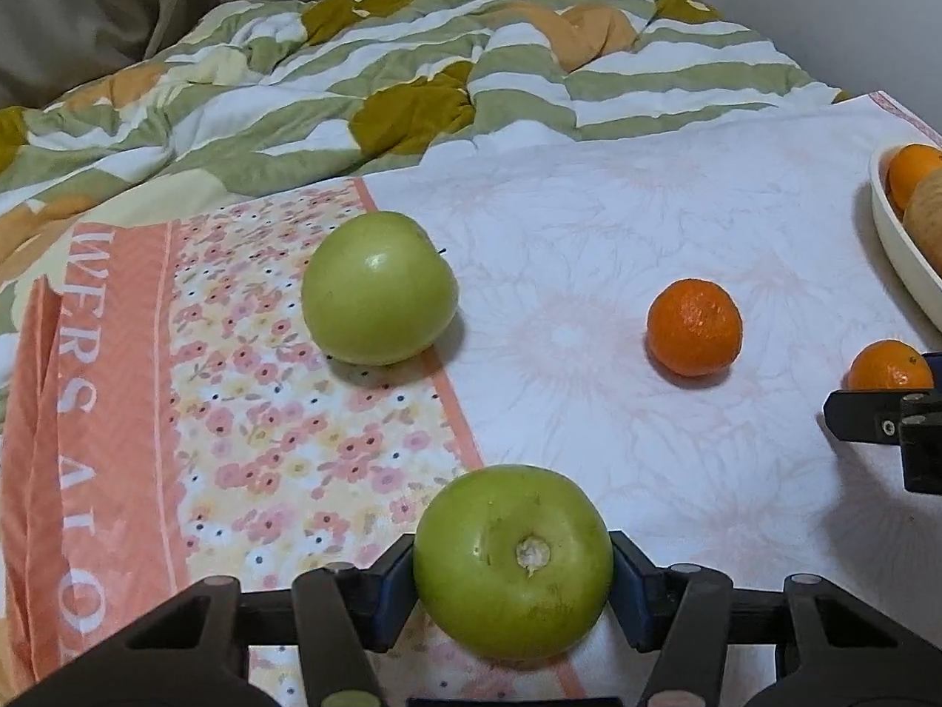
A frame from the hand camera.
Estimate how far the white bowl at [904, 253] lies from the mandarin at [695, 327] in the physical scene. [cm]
Straight line: 14.0 centimeters.
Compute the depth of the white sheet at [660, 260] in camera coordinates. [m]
About 0.234 meters from the camera.
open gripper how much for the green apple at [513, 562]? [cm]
Around 4.8 centimeters, I'd say.
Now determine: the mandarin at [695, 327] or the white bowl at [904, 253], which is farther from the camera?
The farther one is the white bowl.
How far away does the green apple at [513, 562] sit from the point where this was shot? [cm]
Depth: 12.2 centimeters.
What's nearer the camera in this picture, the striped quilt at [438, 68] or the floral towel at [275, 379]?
The nearer one is the floral towel.
